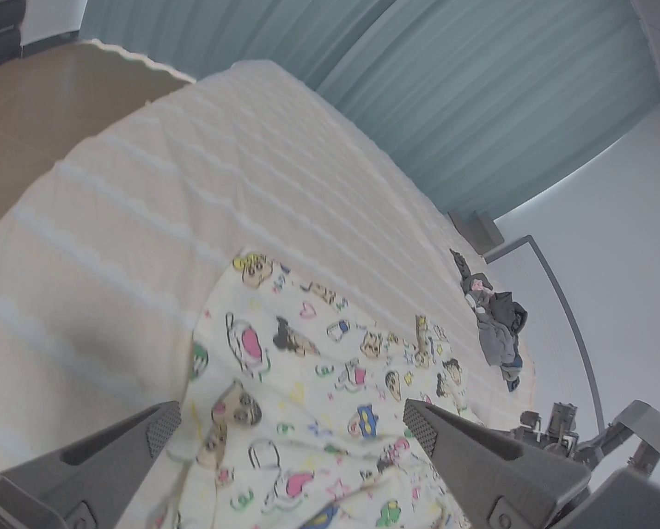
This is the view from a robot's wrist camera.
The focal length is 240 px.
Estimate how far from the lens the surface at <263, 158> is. 405 millimetres.
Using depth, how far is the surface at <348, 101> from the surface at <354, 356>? 1433 millimetres.
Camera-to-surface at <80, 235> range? 144 millimetres.
